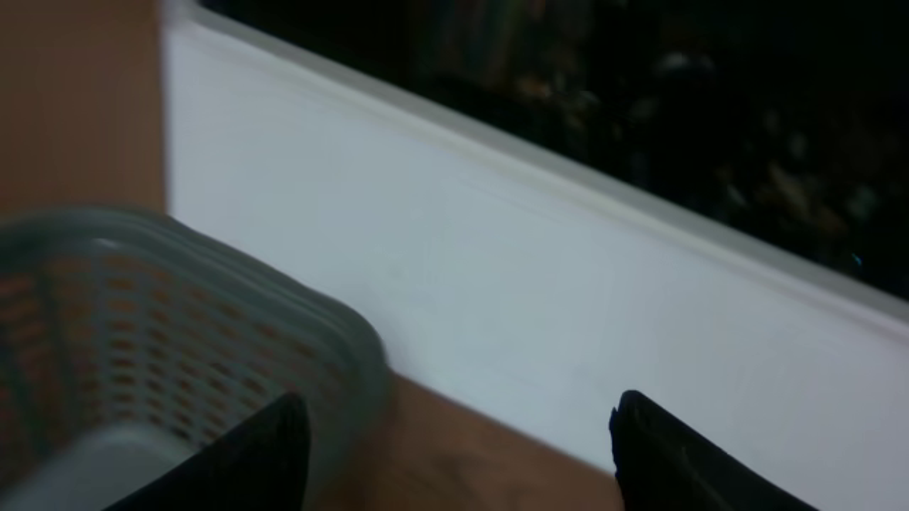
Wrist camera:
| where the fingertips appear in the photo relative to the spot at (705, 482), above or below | Above |
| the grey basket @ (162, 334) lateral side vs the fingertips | Left |
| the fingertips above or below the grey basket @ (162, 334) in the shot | Below |
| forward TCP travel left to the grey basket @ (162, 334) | 267 millimeters |
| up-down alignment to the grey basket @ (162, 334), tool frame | Down 172 millimeters |
